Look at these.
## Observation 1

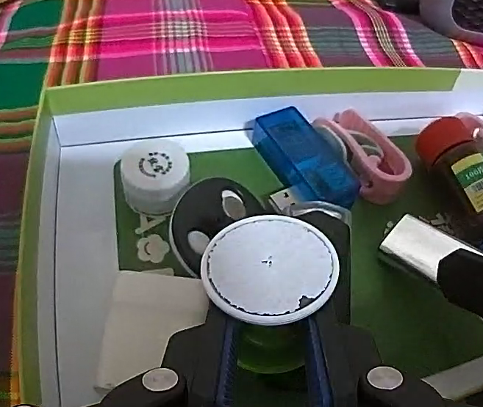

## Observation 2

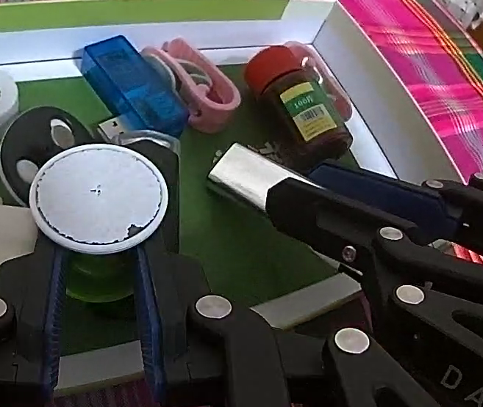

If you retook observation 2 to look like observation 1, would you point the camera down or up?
Up.

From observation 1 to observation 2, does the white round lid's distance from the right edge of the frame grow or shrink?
Grow.

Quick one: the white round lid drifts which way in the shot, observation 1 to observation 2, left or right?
Left.

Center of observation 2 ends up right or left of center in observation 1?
Right.

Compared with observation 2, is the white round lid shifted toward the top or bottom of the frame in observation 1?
Bottom.

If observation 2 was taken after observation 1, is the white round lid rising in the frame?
Yes.

